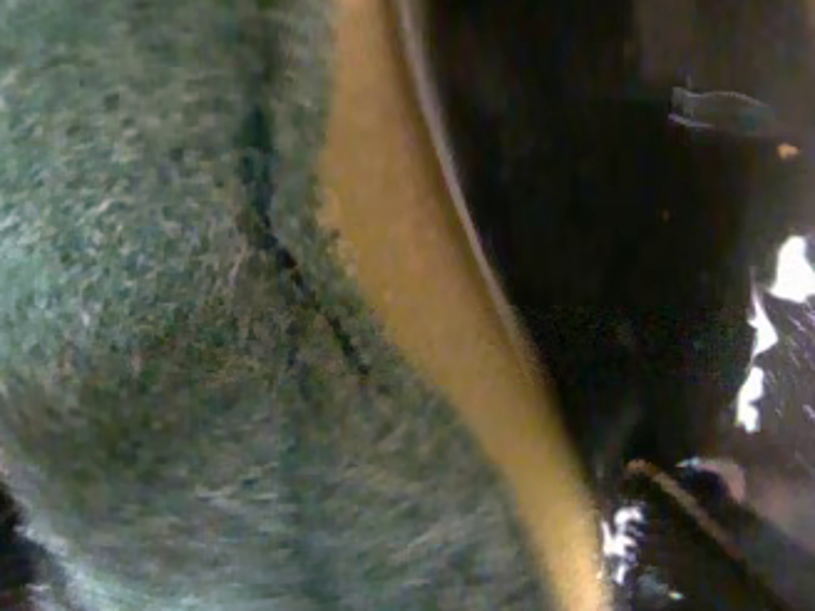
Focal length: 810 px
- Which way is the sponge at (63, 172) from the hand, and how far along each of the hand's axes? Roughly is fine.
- 3 cm left, 4 cm up and 0 cm forward.
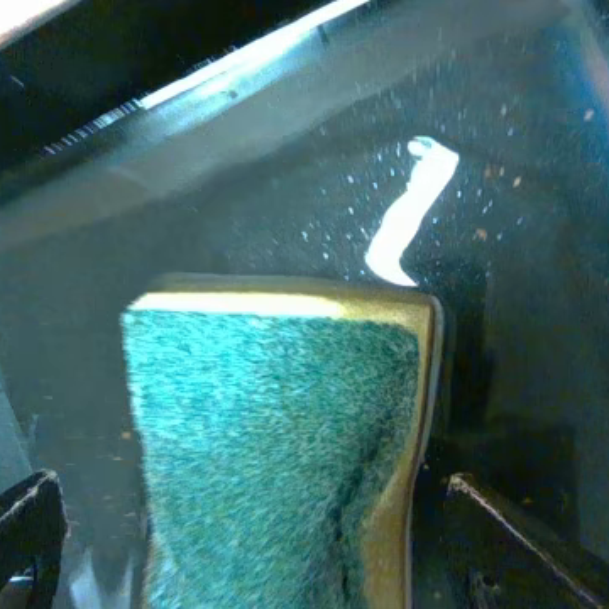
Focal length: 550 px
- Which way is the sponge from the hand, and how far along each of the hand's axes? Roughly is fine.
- 0 cm right, 1 cm up and 1 cm forward.
